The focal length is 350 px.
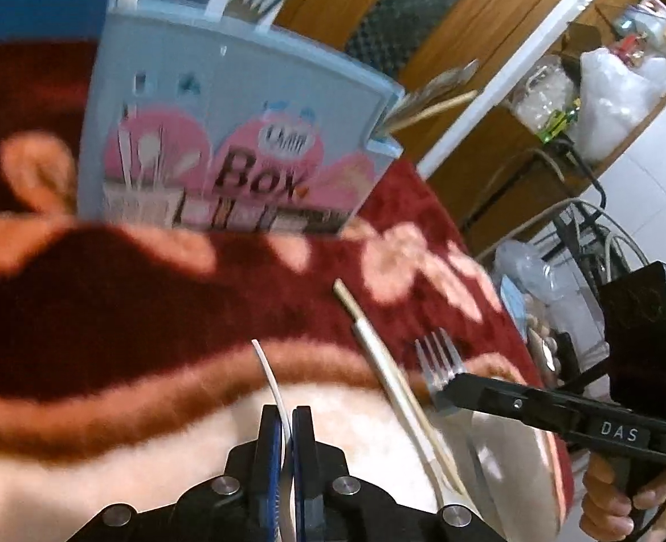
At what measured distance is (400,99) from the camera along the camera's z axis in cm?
22.5

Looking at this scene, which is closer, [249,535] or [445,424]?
[249,535]

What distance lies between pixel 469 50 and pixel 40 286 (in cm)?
158.9

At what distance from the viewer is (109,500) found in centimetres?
8.3

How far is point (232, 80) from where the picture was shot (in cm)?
13.3

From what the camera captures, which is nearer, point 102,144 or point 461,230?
point 102,144

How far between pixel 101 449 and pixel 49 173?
6.58 inches

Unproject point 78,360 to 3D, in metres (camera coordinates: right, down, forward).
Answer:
(-0.097, 0.031, 0.106)

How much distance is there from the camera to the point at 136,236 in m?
0.16

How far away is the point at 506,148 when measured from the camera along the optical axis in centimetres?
105.0

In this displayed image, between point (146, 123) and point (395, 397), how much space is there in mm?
183

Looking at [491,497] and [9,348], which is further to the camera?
[491,497]

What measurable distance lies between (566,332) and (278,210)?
0.61m

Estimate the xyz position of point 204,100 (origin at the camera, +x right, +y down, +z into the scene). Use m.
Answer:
(-0.053, -0.077, 0.135)

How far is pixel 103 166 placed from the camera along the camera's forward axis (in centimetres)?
13.5

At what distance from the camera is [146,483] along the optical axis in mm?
94

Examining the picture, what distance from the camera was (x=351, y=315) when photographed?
204 mm

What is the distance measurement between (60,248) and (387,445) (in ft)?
0.61

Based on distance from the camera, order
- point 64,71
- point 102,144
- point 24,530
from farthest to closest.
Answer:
point 64,71
point 102,144
point 24,530

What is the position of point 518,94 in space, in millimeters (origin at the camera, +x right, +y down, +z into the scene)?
(716, -691, 1085)

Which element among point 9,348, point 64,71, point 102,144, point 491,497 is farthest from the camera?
point 64,71

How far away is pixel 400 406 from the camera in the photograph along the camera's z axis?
17.7 cm

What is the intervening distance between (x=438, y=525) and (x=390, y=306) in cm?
17.8
